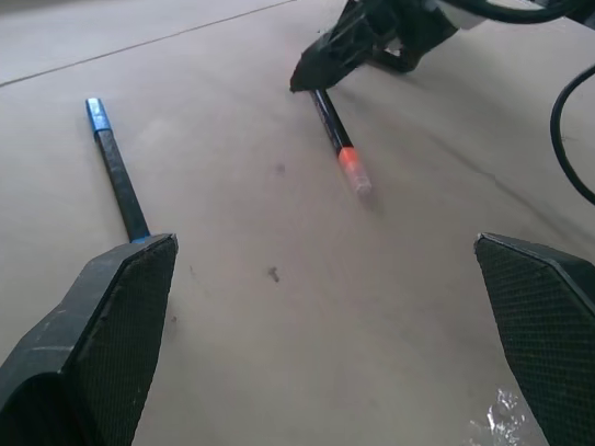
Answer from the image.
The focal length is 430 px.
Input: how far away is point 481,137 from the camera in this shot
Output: 321 mm
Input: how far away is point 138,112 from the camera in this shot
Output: 261 mm
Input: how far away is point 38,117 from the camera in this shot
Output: 240 mm
